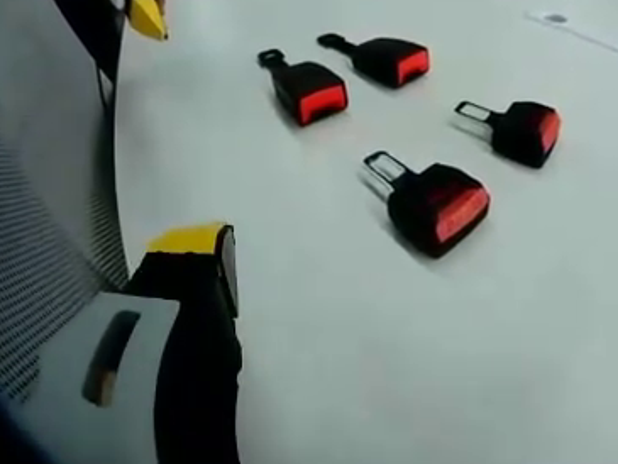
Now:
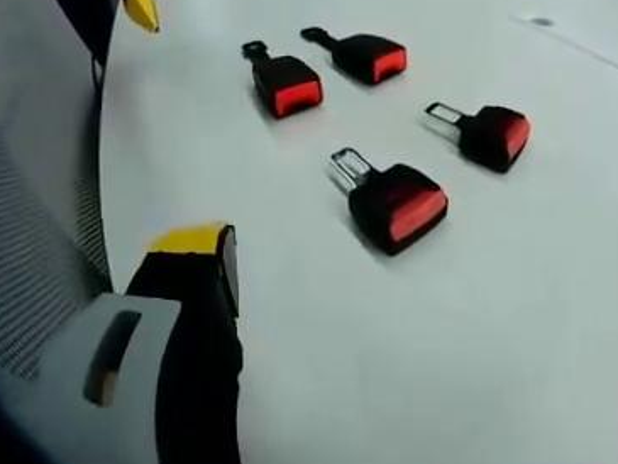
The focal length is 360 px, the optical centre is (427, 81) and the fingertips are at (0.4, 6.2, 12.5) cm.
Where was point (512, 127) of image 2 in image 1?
[544, 122]
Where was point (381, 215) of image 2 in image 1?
[425, 217]
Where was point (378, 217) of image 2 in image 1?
[421, 219]
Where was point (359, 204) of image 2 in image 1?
[399, 207]
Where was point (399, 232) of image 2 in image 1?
[444, 232]
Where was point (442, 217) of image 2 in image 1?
[484, 215]
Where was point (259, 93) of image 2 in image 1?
[281, 102]
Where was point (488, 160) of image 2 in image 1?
[523, 156]
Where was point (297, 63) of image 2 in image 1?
[318, 69]
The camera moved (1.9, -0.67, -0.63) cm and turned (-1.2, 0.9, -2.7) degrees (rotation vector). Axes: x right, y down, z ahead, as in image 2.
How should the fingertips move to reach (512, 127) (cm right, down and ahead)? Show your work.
Match in image 1: (544, 122)
Lens distortion: too large to triangulate
Estimated depth ≈ 28.3 cm
Right of the camera ≈ 6.8 cm
Down from the camera ≈ 3.8 cm
From the fingertips = (right, down, depth) - fingertips = (6.8, 3.8, 28.3) - (0.4, 6.2, 12.5) = (6.4, -2.4, 15.8) cm
Is that point where the fingertips would close? no
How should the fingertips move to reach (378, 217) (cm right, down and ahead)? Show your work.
Match in image 1: (421, 219)
Lens distortion: too large to triangulate
Estimated depth ≈ 20.1 cm
Right of the camera ≈ -2.9 cm
Down from the camera ≈ 8.1 cm
From the fingertips = (right, down, depth) - fingertips = (-2.9, 8.1, 20.1) - (0.4, 6.2, 12.5) = (-3.3, 1.9, 7.6) cm
Is that point where the fingertips would close? no
